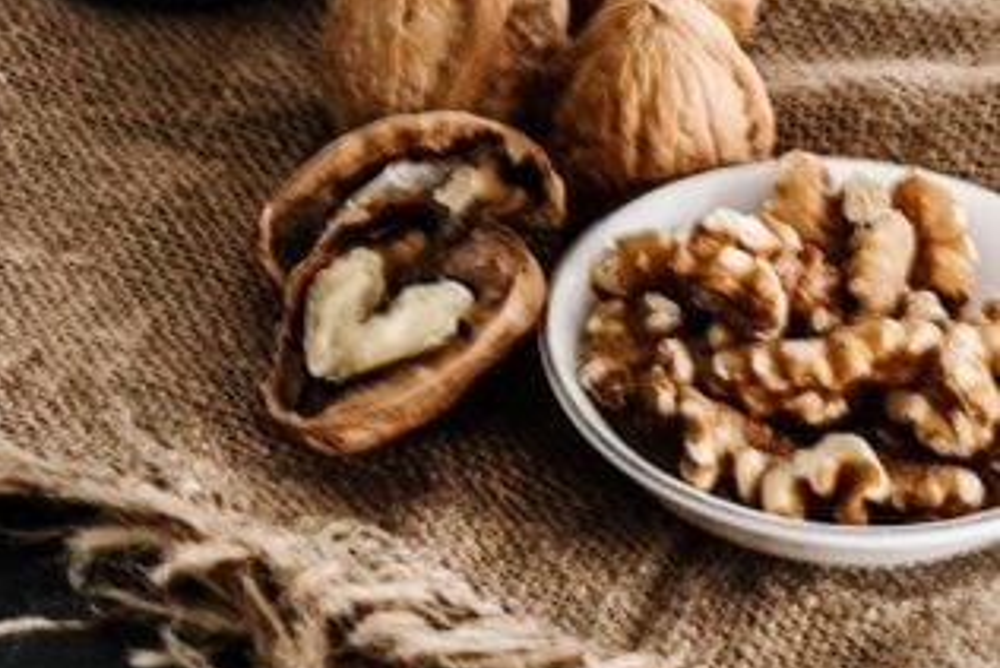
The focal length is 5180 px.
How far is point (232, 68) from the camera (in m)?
0.762
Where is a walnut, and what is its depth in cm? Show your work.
Position in the image: (400, 273)
Edge pixels: (302, 435), (495, 121)
Apparent size = √((495 − 302)² + (435 − 121)²) = 369 px
True size ≈ 5.0 cm
Distance = focal length × true size ÷ apparent size = 5180 × 5.0 ÷ 369 = 70.2 cm
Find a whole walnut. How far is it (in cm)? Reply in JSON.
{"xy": [441, 17], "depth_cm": 72.7}
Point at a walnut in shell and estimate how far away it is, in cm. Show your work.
Position in the image: (409, 185)
Edge pixels: (257, 220), (545, 159)
Apparent size = √((545 − 257)² + (220 − 159)²) = 294 px
True size ≈ 4.1 cm
Distance = focal length × true size ÷ apparent size = 5180 × 4.1 ÷ 294 = 72.2 cm
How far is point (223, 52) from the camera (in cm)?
76.5
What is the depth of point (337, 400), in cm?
69.7
